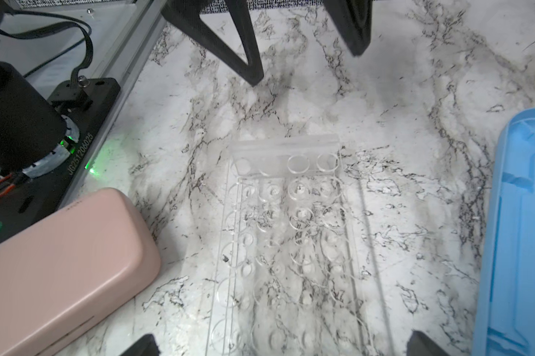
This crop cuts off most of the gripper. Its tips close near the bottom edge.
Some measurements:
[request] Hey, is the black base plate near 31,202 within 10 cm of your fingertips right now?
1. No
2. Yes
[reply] 1.
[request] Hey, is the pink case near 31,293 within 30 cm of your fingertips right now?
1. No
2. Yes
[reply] 2.
